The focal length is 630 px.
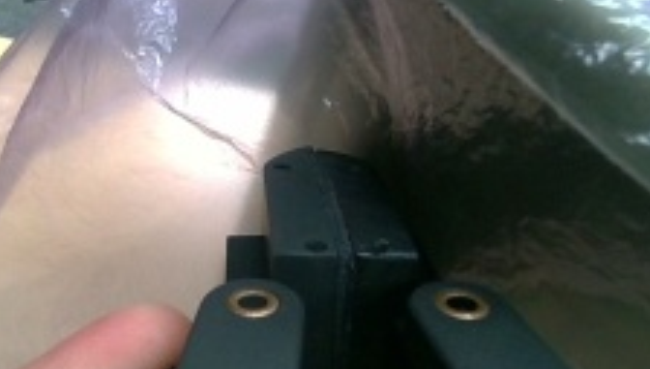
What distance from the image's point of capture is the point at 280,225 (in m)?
0.088

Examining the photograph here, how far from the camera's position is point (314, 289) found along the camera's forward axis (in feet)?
0.268

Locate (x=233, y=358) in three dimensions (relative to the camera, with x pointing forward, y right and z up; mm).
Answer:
(63, -9, -17)

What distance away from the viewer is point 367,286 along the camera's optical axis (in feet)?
0.271

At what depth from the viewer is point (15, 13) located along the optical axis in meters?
1.318

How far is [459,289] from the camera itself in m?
0.078

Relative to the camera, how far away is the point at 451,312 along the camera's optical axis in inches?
2.88

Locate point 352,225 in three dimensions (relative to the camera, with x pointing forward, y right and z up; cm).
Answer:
(9.0, 0.4, -0.6)

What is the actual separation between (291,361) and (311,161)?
5.9cm

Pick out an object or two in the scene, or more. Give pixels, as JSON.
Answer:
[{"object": "thin clear bag", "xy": [126, 155]}]

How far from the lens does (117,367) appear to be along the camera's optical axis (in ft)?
0.228

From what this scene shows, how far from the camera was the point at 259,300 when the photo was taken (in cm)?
7.5
